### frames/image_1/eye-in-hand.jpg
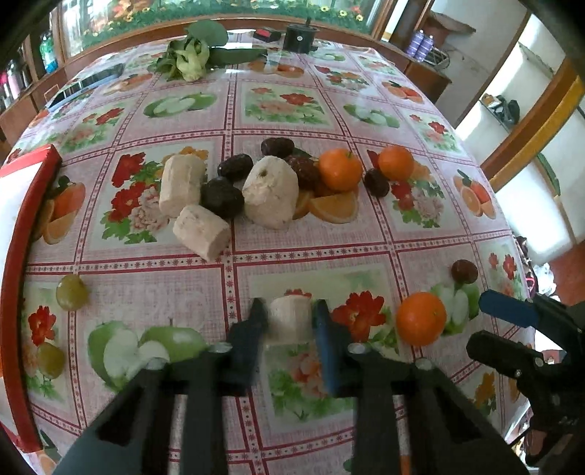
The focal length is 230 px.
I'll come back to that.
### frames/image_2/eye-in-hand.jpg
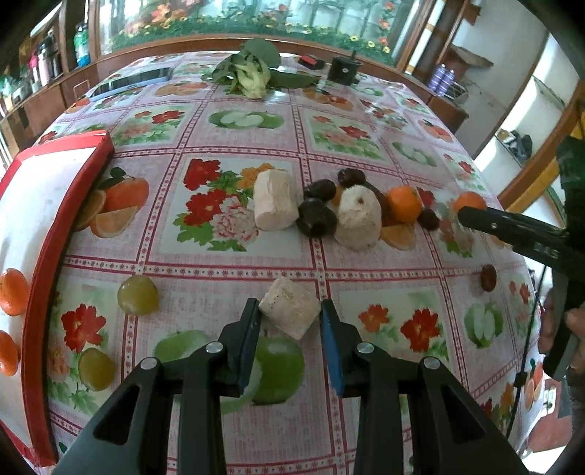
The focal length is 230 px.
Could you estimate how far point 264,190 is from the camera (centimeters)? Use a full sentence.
From the look of it, point 264,190 is 14.2 centimetres from the camera.

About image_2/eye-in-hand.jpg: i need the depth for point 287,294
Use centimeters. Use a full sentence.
Point 287,294 has a depth from the camera of 11.0 centimetres.

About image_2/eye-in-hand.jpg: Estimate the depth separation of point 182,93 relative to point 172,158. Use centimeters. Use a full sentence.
The camera's distance to point 182,93 is greater than its distance to point 172,158 by 7.0 centimetres.

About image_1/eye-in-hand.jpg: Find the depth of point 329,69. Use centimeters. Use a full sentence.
The photo places point 329,69 at a depth of 29.9 centimetres.

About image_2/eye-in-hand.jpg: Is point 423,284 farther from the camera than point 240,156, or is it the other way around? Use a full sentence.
Of point 423,284 and point 240,156, the camera is farther from point 240,156.

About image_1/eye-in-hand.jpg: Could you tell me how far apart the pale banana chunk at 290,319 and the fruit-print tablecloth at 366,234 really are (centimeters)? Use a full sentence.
The distance separating the pale banana chunk at 290,319 and the fruit-print tablecloth at 366,234 is roughly 9.4 centimetres.

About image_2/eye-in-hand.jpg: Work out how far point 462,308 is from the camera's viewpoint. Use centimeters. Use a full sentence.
The estimated depth of point 462,308 from the camera is 15.7 centimetres.

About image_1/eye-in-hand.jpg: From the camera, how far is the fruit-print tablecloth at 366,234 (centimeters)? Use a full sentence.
The fruit-print tablecloth at 366,234 appears at a camera distance of 16.2 centimetres.

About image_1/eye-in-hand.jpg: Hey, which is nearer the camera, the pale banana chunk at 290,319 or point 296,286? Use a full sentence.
In the comparison between the pale banana chunk at 290,319 and point 296,286, the closer to the camera is the pale banana chunk at 290,319.

